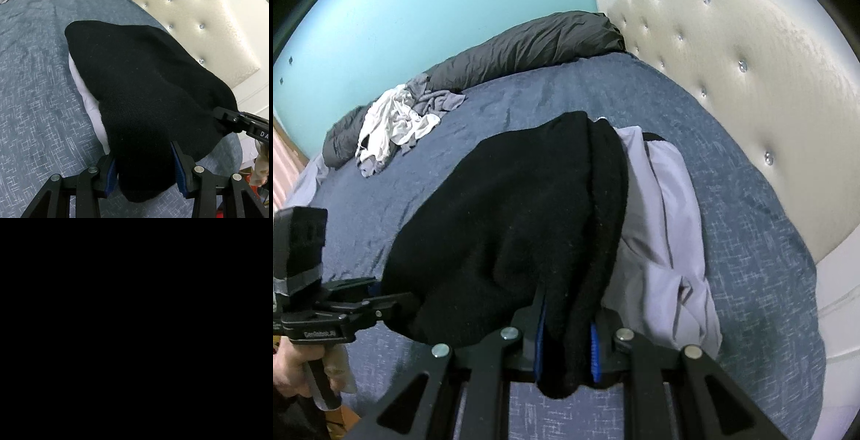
(1) The cream tufted headboard at (198, 16) or the lilac garment at (85, 91), farther from camera? Answer in a sentence.
Solution: I think the cream tufted headboard.
(2) Of pixel (217, 122) and pixel (199, 191), which is a longer way from the camera? Tell me briefly.
Solution: pixel (217, 122)
(3) Quick one: depth of pixel (113, 161) (inches)? Tell me briefly.
Solution: Somewhere near 3.5 in.
(4) Who's closer to the camera, pixel (231, 136) or pixel (86, 206)? Tell me briefly.
Solution: Pixel (86, 206).
(5) Tell me the distance from the camera to pixel (39, 97). In inches, please. Tell me briefly.
Solution: Around 7.0 in.
